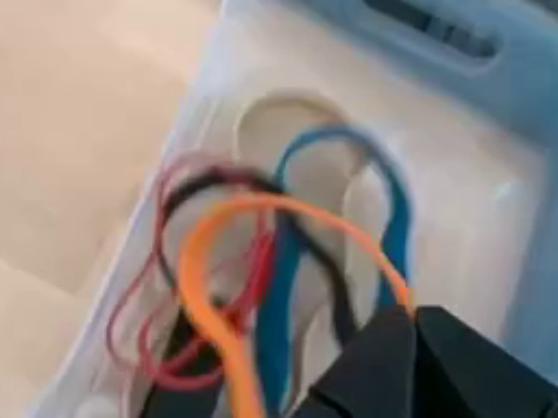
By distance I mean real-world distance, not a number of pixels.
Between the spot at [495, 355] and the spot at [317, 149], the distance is 21 cm.
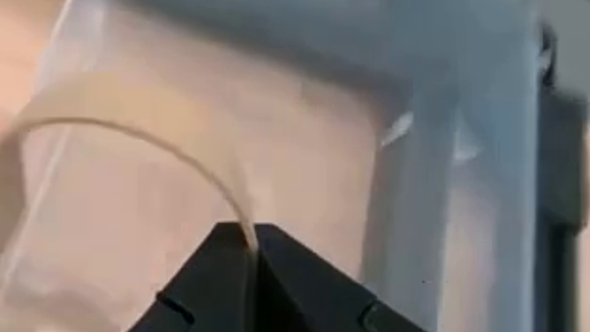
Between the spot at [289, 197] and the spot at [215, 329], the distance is 17 cm.
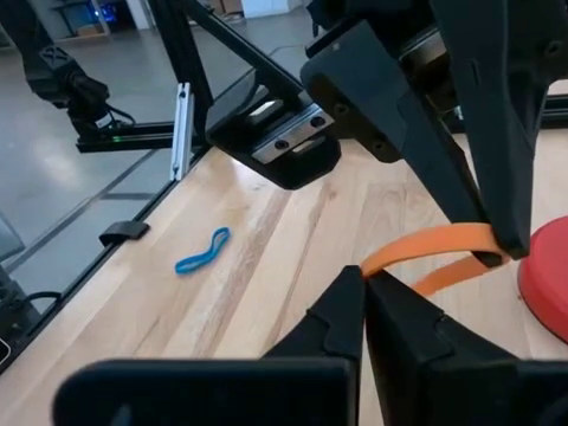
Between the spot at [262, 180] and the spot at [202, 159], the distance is 14 cm.
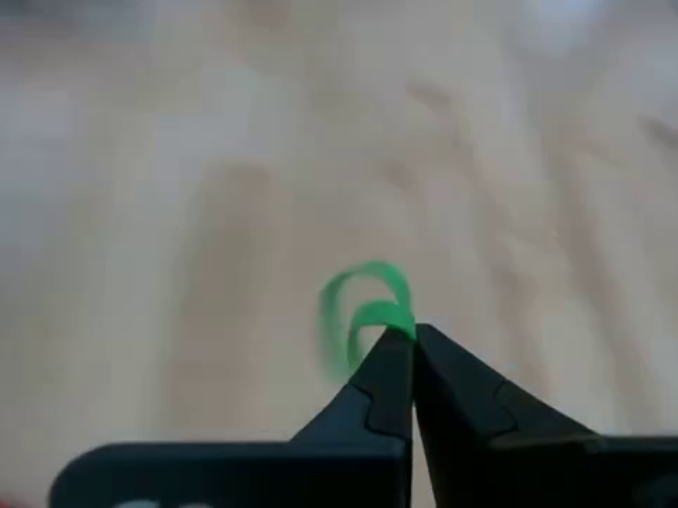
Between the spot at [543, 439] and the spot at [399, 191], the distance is 25 cm.
